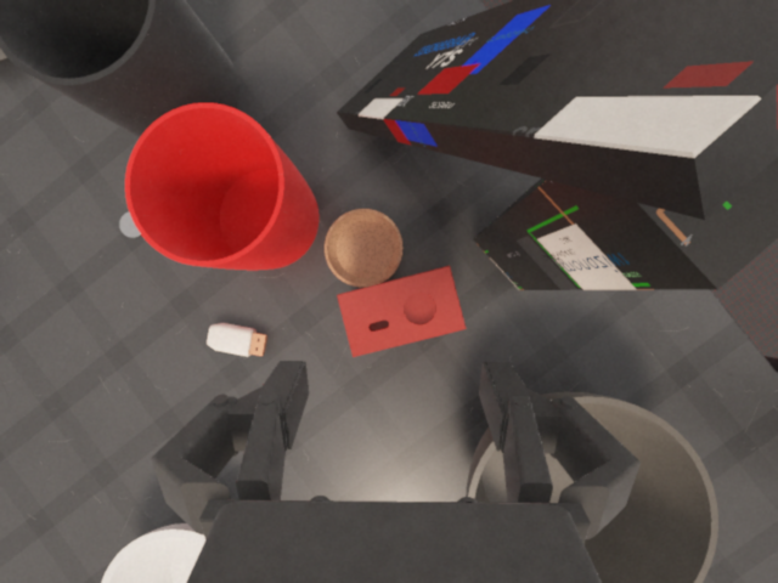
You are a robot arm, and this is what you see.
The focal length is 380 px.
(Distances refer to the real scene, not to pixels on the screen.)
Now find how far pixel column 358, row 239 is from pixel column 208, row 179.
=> 9.9cm.
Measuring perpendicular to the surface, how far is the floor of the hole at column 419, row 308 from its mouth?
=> 0.4cm.
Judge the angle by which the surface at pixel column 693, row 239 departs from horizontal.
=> 0°.
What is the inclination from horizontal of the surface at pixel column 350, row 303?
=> 0°.
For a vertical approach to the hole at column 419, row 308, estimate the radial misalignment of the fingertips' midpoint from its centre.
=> 2.7cm.
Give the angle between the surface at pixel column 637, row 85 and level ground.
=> 55°.
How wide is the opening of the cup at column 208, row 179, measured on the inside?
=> 7.1cm.
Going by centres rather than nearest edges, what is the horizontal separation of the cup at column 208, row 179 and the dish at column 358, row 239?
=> 7.0cm.
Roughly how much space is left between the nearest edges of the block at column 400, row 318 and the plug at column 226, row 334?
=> 6.2cm.
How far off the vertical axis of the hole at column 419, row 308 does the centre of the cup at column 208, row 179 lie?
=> 11.7cm.
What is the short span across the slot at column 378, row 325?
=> 0.5cm.
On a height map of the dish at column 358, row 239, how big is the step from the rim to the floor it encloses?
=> 0.8cm.
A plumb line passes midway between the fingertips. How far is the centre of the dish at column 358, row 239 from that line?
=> 6.6cm.
